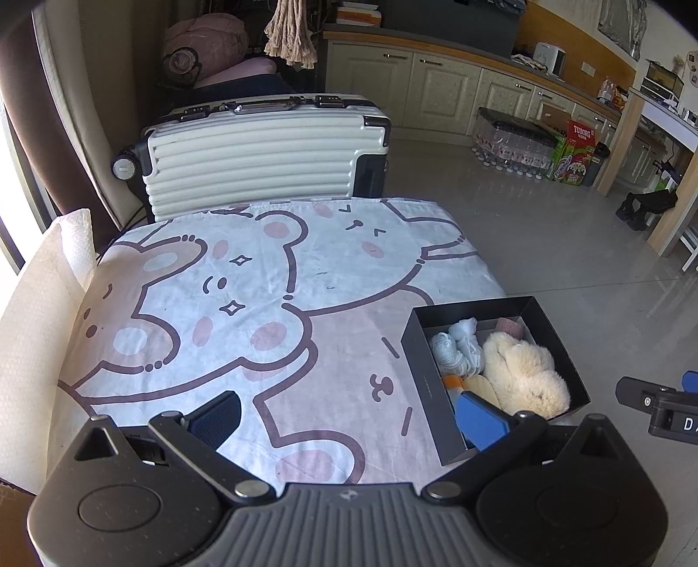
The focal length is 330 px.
- Estimate the distance between the camera and the spot at pixel x=457, y=476.
- 6.5 centimeters
- Estimate the distance between the camera and the spot at pixel x=490, y=457.
- 7.1 centimeters
- Estimate the distance between the camera and the spot at pixel x=212, y=471.
- 6.5 centimeters
